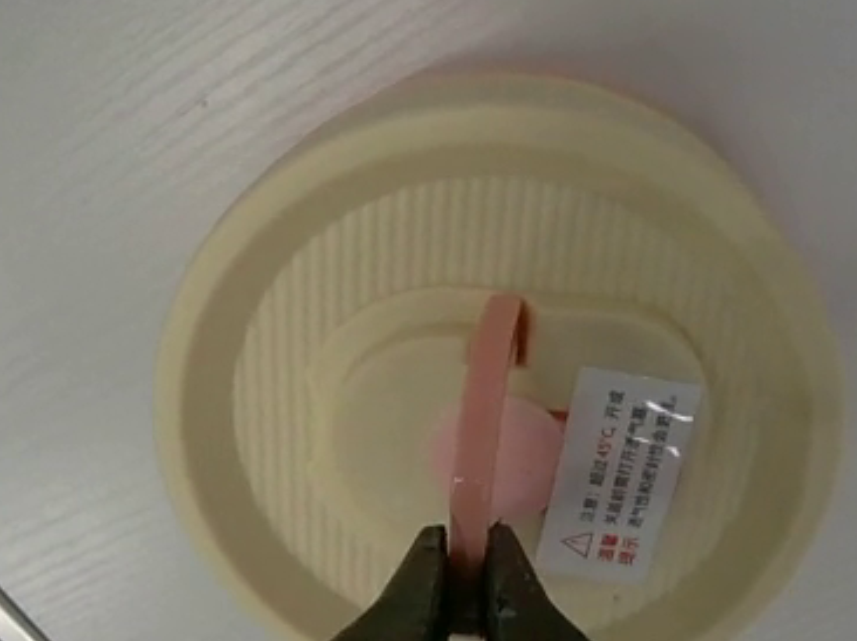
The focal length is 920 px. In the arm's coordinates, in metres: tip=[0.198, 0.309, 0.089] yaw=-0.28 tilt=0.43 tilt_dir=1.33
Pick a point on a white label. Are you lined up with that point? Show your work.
White label: at (626, 419)
Where the gripper would land: (468, 501)
Error right in the image ≈ 0.025 m
Error up in the image ≈ 0.017 m
Image right, in the arm's axes = (cos(yaw), sin(yaw)) = (cos(-0.28), sin(-0.28)) = (0.961, -0.276)
Image up, in the arm's axes = (-sin(yaw), cos(yaw)) = (0.276, 0.961)
Move = error right × image right + error up × image up = 0.025 × (0.961, -0.276) + 0.017 × (0.276, 0.961) = (0.029, 0.009) m
Goal = tip + move = (0.198, 0.309) + (0.029, 0.009) = (0.227, 0.318) m
Distance to move = √(0.029² + 0.009²) = 0.030 m
Lined up (within 0.02 m)? 0.030 ≥ 0.02, so no
